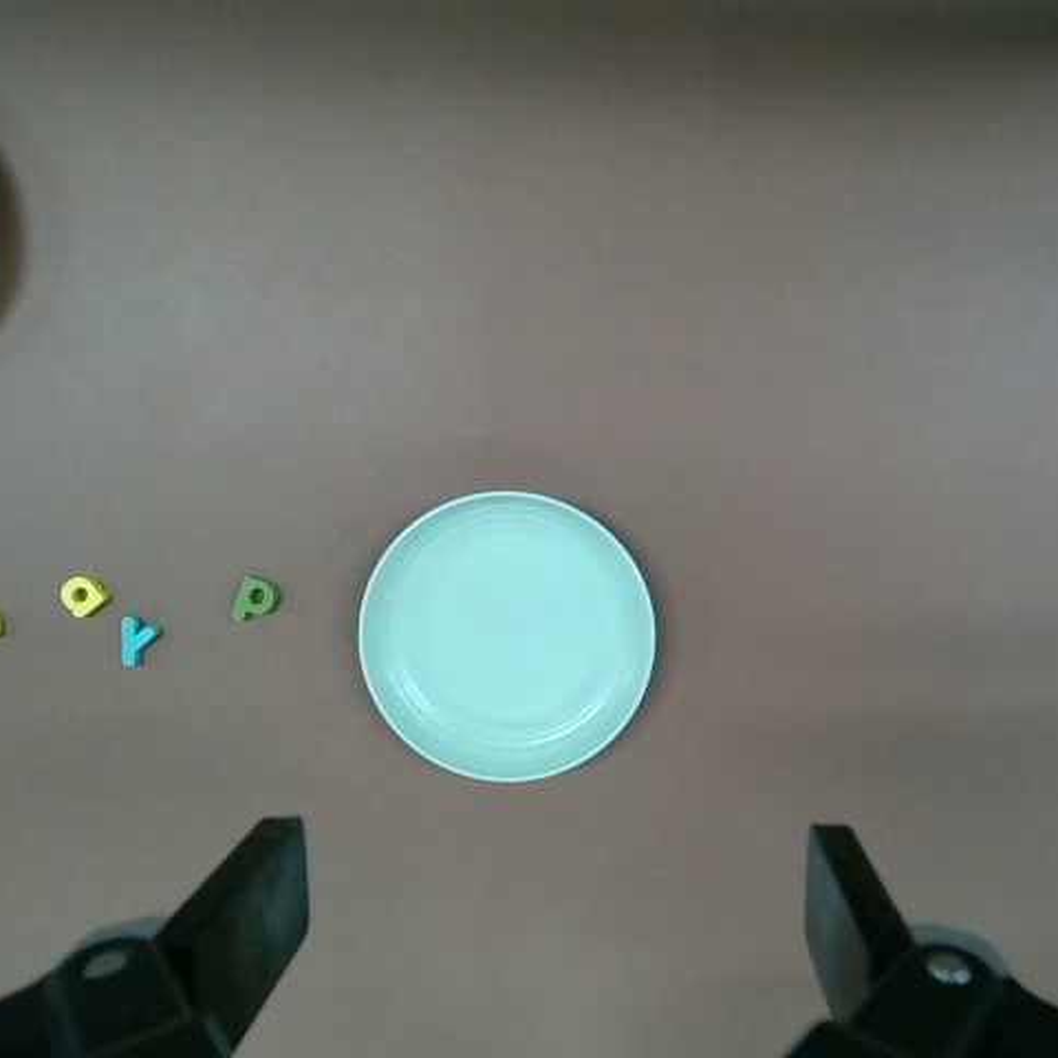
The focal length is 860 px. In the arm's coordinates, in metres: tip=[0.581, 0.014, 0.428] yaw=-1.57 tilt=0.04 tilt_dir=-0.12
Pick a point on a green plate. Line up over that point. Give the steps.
Green plate: pixel (508, 635)
Going straight down, the gripper lands at: (595, 573)
Error right in the image ≈ -0.062 m
Error up in the image ≈ -0.044 m
Image right, in the arm's axes = (cos(yaw), sin(yaw)) = (cos(-1.57), sin(-1.57)) = (0.001, -1.000)
Image up, in the arm's axes = (-sin(yaw), cos(yaw)) = (1.000, 0.001)
Move = error right × image right + error up × image up = -0.062 × (0.001, -1.000) + (-0.044) × (1.000, 0.001) = (-0.044, 0.062) m
Goal = tip + move = (0.581, 0.014) + (-0.044, 0.062) = (0.537, 0.076) m
Length of the move = √((-0.044)² + 0.062²) = 0.076 m
Lined up to begin with (within 0.02 m)? 0.076 ≥ 0.02, so no
